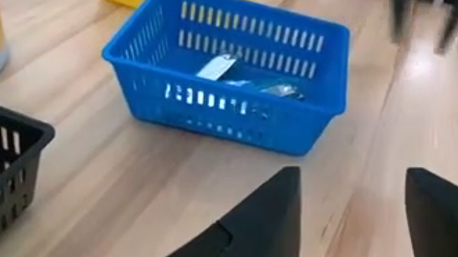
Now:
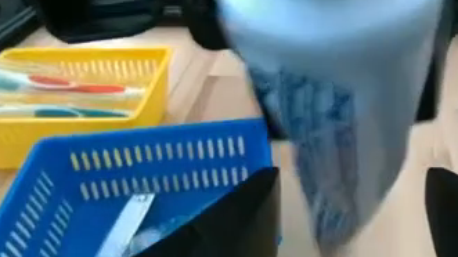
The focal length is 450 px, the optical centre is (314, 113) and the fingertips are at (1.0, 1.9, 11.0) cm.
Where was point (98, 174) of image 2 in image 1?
[197, 27]
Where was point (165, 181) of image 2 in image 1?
[247, 52]
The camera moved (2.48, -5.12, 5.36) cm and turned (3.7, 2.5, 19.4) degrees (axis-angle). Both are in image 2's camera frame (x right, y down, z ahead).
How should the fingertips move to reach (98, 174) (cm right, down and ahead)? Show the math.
Same point in image 1: (197, 27)
Lens distortion: small
Without the rotation = (197, 27) rotated by (-3.7, -2.5, -19.4) degrees = (160, 102)
Shift in y = 102 − 174 = -72 px
Pixels from centre = 102 − 113 = -11 px
Depth = (focal length × move down − pixels from centre × move ahead) / shift = (450 × (-5.12) − (-11) × 5.36) / (-72) = (-2304 − (-58.96)) / (-72) = -2245.04 / (-72) = 31.2 cm
Right of the camera = (x − centre x) × depth / focal length = (98 − 314) × 31.2 / 450 = -15.0 cm
Down from the camera = (y − centre y) × depth / focal length = (174 − 113) × 31.2 / 450 = 4.2 cm
From the fingertips = (right, down, depth) − fingertips = (-15.0, 4.2, 31.2) − (1.0, 1.9, 11.0) = (-16.0, 2.3, 20.2) cm
Between the fingers? no
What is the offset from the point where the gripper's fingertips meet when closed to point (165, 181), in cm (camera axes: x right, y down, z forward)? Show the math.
Same point in image 1: (247, 52)
Lens distortion: small
Without the rotation = (247, 52) rotated by (-3.7, -2.5, -19.4) degrees = (216, 109)
Shift in y = 109 − 181 = -72 px
Pixels from centre = 109 − 113 = -4 px
Depth = (focal length × move down − pixels from centre × move ahead) / shift = (450 × (-5.12) − (-4) × 5.36) / (-72) = (-2304 − (-21.44)) / (-72) = -2282.56 / (-72) = 31.7 cm
Right of the camera = (x − centre x) × depth / focal length = (165 − 314) × 31.7 / 450 = -10.5 cm
Down from the camera = (y − centre y) × depth / focal length = (181 − 113) × 31.7 / 450 = 4.8 cm
From the fingertips = (right, down, depth) − fingertips = (-10.5, 4.8, 31.7) − (1.0, 1.9, 11.0) = (-11.5, 2.9, 20.7) cm
Between the fingers? no
